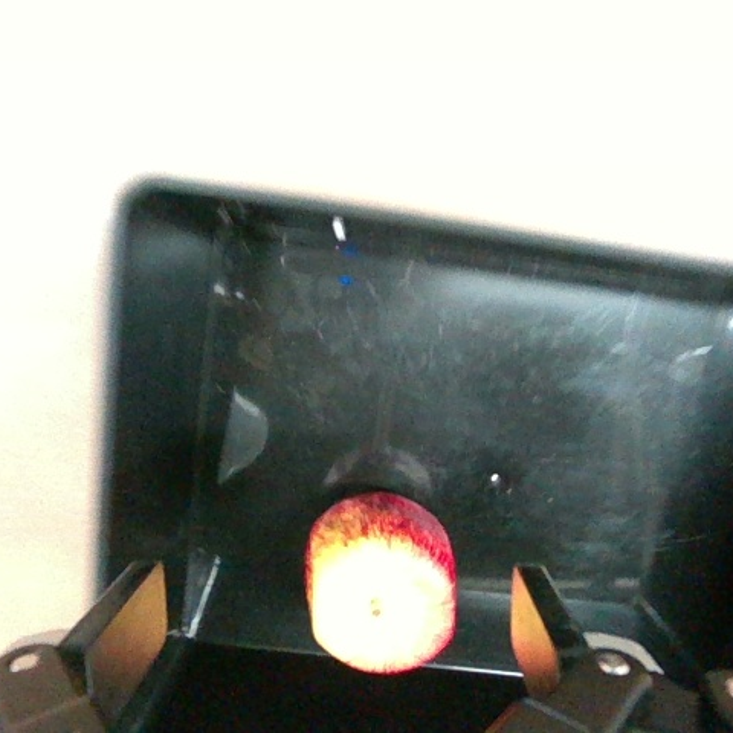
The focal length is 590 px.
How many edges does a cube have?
A cube has twelve edges.

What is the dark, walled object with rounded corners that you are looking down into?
It is a black bin or tray.

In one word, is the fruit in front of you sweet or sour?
Unknown; a photo can't show its taste.

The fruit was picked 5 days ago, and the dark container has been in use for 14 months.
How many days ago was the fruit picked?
5 days ago

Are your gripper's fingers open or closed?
Your gripper's fingers are open, with a gap between them.

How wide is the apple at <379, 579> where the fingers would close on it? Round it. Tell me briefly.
Somewhere near 0.06 m.

